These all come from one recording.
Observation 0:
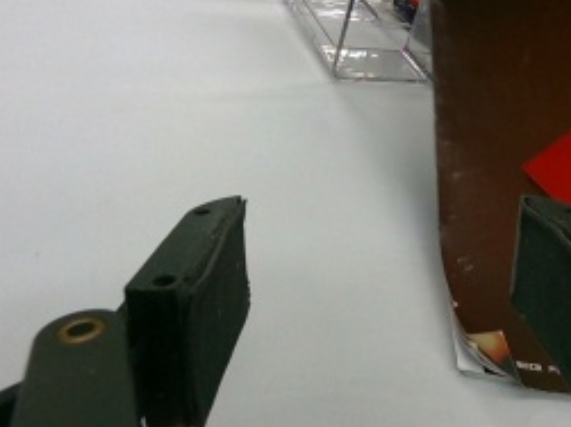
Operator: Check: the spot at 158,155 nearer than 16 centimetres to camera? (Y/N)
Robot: N
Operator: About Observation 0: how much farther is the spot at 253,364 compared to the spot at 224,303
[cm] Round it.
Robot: 9
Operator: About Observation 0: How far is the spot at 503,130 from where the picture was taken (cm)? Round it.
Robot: 20
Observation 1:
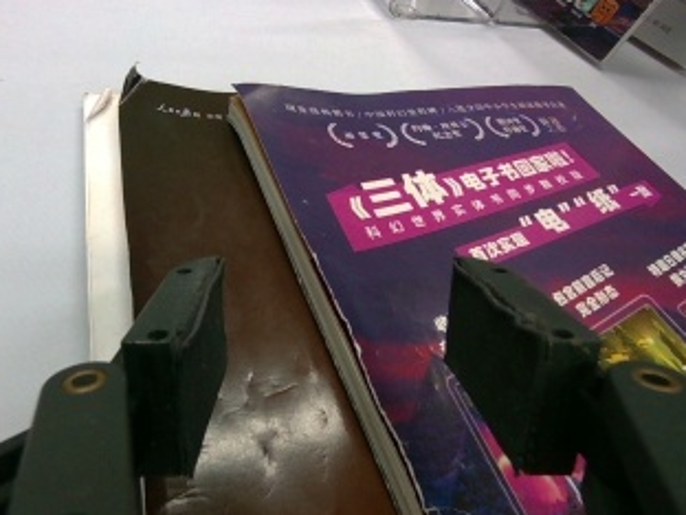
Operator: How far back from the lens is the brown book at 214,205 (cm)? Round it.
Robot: 16
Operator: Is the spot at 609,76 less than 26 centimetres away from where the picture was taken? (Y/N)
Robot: N
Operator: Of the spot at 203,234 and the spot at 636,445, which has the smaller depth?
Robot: spot at 636,445
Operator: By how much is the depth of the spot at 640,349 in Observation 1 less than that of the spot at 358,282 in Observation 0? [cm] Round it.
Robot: 5
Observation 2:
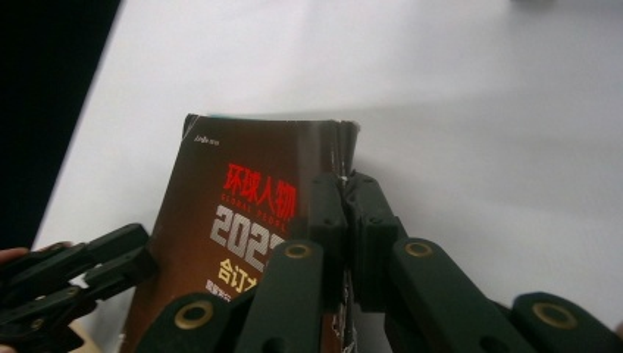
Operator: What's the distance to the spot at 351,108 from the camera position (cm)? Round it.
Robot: 17
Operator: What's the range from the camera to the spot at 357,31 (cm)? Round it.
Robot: 18
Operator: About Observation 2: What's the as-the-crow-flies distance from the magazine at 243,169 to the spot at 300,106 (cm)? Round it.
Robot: 5
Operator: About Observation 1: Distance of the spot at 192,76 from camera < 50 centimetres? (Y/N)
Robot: Y
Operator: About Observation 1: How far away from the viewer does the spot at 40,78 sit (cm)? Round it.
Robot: 18
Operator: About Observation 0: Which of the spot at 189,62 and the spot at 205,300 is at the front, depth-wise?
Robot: spot at 205,300
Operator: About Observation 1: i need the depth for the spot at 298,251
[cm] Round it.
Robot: 14
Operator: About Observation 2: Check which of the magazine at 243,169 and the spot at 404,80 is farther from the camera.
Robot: magazine at 243,169
